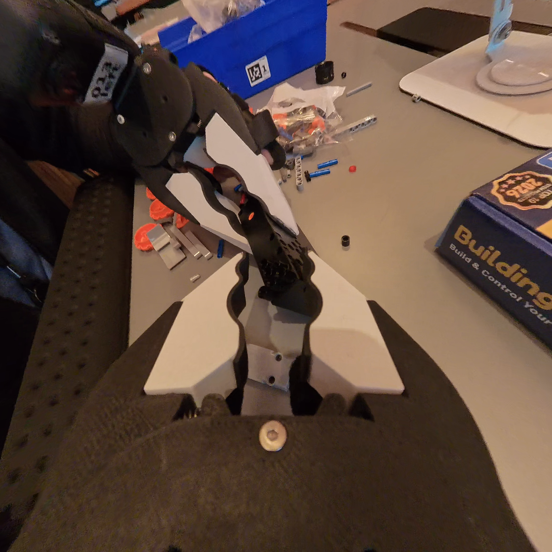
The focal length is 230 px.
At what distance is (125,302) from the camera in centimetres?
24.8

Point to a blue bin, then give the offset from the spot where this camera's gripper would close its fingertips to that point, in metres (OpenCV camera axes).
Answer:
[254,38], offset (-0.036, -0.365, 0.219)

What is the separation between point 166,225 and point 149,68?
6.92 inches

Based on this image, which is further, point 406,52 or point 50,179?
point 50,179

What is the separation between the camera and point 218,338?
7.6 cm

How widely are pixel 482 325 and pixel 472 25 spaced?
1.610ft

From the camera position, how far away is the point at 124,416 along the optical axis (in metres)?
0.056

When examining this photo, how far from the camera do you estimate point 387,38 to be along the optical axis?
429mm

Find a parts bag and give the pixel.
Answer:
(304, 119)

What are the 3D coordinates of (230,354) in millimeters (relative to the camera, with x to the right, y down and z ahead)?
(-14, 24, 71)

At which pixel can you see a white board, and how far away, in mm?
[477, 98], 263 mm

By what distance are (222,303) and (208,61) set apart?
46.5cm

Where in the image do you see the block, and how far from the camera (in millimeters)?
(277, 268), 141 millimeters

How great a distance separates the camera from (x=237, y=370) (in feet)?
0.236

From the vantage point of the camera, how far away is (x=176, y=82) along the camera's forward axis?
0.156 meters

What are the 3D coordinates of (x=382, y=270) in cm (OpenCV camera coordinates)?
(9.0, -0.5, 19.5)

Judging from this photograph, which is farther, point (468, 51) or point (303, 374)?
point (468, 51)

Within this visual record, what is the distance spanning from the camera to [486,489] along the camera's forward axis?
45 mm

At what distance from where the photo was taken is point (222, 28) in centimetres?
34.9

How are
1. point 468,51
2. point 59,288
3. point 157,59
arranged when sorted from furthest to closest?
1. point 468,51
2. point 59,288
3. point 157,59

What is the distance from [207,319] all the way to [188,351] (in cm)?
1.4
